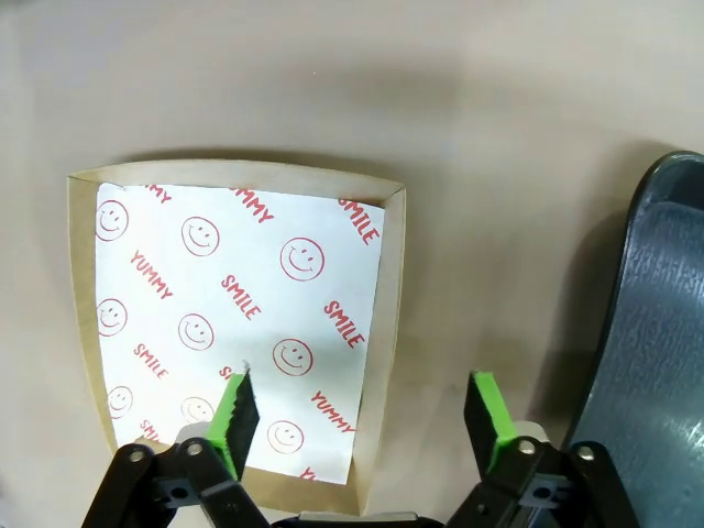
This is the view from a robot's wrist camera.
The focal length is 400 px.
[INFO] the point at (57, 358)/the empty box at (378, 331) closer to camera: empty box at (378, 331)
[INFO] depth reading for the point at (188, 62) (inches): 6
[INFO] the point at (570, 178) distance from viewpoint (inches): 5
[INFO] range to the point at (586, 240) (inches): 6
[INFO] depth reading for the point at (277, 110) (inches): 6
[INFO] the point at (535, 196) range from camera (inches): 6
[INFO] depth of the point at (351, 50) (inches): 5
